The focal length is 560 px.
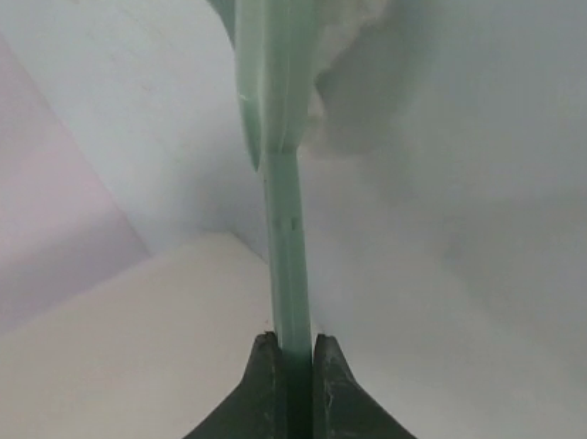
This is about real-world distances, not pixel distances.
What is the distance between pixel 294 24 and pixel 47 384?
22.9cm

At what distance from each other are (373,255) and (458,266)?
47mm

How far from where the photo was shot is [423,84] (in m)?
0.157

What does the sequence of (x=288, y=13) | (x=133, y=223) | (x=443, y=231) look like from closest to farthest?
(x=288, y=13) → (x=443, y=231) → (x=133, y=223)

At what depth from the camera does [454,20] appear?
138 mm

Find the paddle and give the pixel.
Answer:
(277, 41)

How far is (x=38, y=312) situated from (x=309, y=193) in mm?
392

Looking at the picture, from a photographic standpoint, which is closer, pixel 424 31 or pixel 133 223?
pixel 424 31

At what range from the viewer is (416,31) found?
0.489 ft

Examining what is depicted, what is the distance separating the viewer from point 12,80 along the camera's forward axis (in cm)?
52.7

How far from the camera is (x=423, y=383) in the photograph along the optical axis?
0.260 meters

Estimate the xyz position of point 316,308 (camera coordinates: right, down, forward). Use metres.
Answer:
(0.013, 0.050, 0.311)

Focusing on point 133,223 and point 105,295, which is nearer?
point 105,295

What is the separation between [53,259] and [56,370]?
0.287m

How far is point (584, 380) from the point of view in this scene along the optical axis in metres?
0.171

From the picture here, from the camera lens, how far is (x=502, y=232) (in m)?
0.164

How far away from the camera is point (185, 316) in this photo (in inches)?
11.78

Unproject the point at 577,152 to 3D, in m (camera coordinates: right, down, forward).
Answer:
(0.068, -0.016, 0.130)
